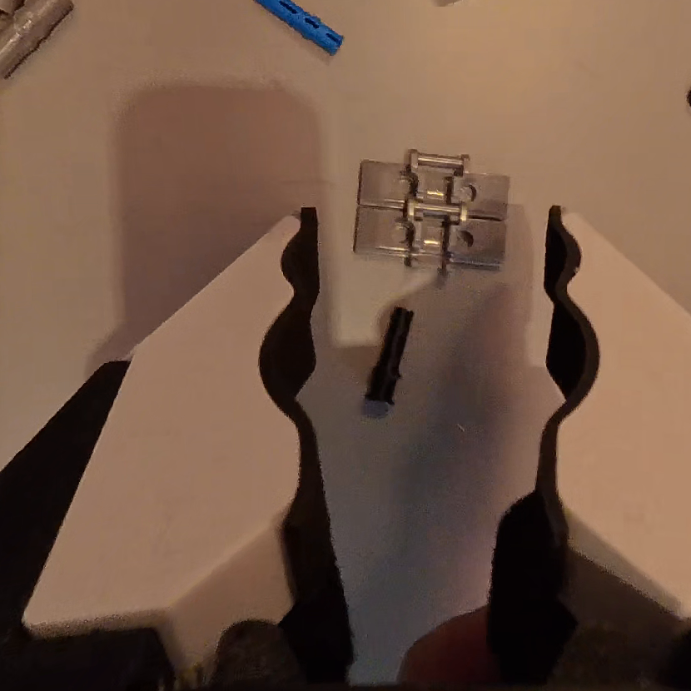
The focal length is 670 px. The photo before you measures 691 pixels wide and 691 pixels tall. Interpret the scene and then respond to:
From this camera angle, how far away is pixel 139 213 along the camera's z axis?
16.7cm

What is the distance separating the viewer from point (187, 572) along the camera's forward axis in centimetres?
7.0

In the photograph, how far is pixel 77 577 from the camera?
71 mm

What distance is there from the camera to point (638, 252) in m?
0.170

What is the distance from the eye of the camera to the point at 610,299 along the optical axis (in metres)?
0.099

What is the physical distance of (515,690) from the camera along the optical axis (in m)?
0.054

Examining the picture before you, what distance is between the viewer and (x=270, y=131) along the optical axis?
167 mm

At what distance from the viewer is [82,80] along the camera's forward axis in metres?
0.165
